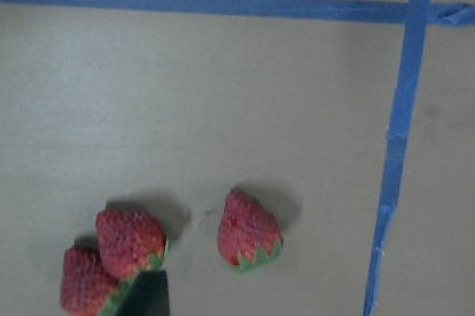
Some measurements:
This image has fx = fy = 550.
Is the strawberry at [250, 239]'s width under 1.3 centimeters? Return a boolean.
false

